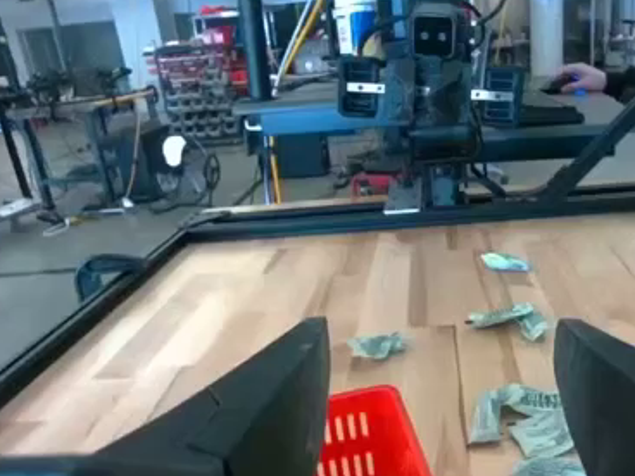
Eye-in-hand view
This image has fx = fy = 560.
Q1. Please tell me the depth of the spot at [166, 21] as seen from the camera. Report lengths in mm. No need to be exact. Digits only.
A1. 3457

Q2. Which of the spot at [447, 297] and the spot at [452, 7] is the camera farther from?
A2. spot at [452, 7]

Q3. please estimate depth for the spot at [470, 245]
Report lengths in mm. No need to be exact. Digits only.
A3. 488

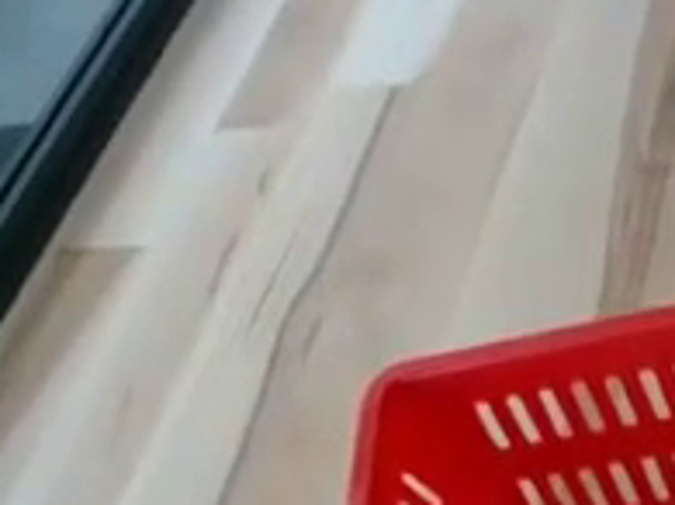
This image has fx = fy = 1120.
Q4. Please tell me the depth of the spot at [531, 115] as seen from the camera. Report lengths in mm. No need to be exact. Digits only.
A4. 351

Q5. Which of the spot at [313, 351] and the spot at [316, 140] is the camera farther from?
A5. spot at [316, 140]

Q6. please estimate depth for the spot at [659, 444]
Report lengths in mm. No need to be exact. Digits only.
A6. 222

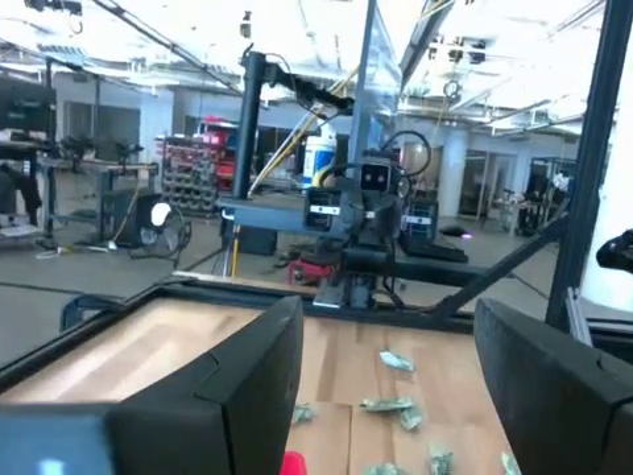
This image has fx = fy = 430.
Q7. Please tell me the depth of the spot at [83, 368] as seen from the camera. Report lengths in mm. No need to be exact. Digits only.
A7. 425

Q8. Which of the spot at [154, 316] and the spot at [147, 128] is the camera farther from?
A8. spot at [147, 128]

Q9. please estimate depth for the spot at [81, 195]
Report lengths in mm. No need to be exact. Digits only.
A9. 4048

